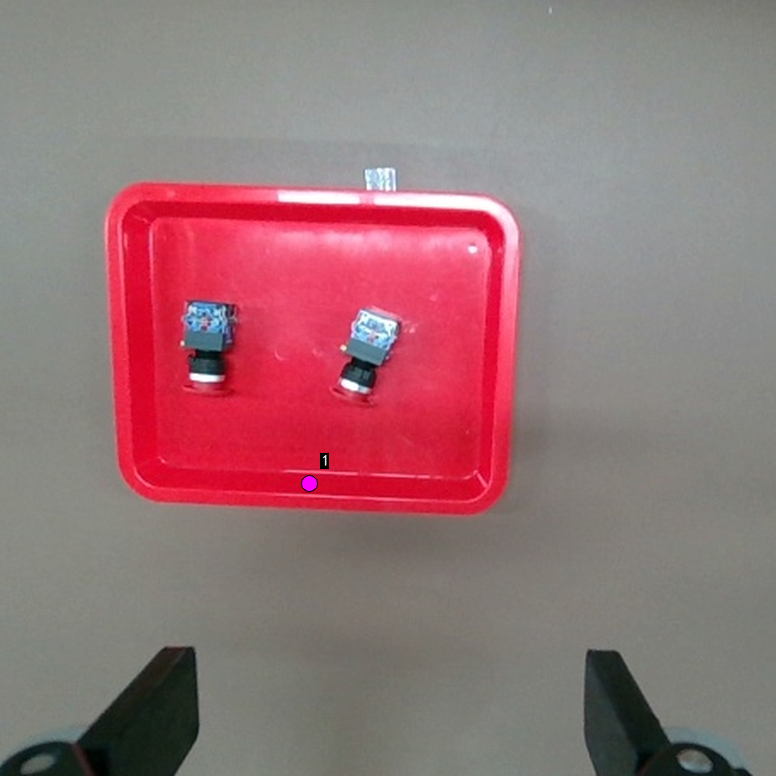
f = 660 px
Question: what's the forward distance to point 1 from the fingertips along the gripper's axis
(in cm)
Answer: 41.3

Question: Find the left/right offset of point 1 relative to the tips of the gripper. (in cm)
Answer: 10.0 left

